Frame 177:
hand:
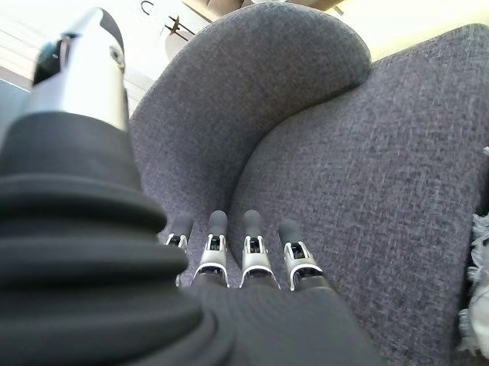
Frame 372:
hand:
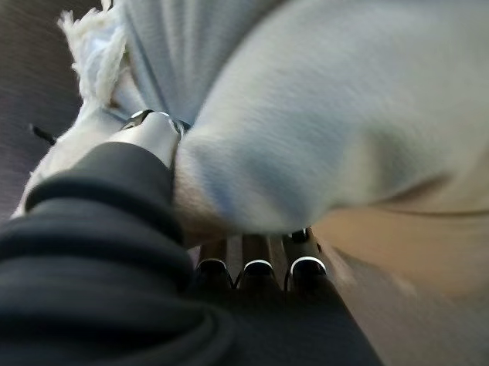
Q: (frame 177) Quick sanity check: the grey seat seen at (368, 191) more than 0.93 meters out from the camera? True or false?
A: False
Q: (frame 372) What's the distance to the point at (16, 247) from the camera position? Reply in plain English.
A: The distance from the camera to the point at (16, 247) is 0.039 meters.
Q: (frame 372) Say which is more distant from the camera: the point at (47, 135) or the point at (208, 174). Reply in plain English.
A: Out of the point at (47, 135) and the point at (208, 174), the one further from the camera is the point at (47, 135).
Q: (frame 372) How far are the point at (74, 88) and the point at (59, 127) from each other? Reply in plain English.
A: The segment joining the point at (74, 88) and the point at (59, 127) has a length of 0.117 meters.
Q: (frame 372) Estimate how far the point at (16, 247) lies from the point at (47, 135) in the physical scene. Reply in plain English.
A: A straight line from the point at (47, 135) to the point at (16, 247) would be 0.771 meters long.
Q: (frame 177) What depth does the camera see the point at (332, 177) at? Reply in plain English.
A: The estimated depth of the point at (332, 177) from the camera is 0.471 meters.
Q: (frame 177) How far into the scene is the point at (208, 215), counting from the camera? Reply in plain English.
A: Relative to the camera, the point at (208, 215) sits at a depth of 0.731 meters.
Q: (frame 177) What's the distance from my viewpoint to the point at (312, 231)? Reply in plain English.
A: The point at (312, 231) sits 0.458 meters from the camera.
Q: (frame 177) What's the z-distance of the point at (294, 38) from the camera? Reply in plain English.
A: The distance from the camera to the point at (294, 38) is 0.507 meters.
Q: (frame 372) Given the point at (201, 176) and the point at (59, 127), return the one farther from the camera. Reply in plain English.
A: Given the point at (201, 176) and the point at (59, 127), the farther one from the lens is the point at (59, 127).
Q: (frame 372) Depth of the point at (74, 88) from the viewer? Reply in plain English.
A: Along the camera's viewing axis, the point at (74, 88) is 0.596 meters out.
